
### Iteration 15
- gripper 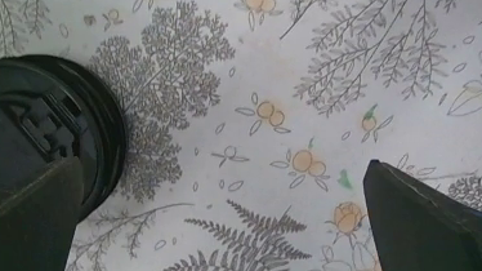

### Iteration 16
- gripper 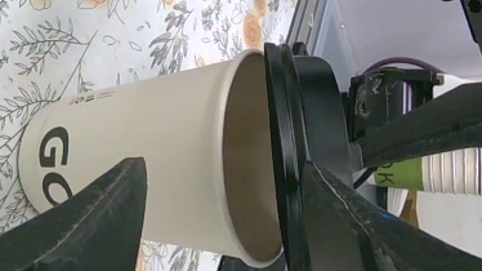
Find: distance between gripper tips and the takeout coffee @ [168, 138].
I'd put it at 3.5 centimetres.
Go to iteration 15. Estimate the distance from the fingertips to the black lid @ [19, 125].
I'd put it at 14.6 centimetres.
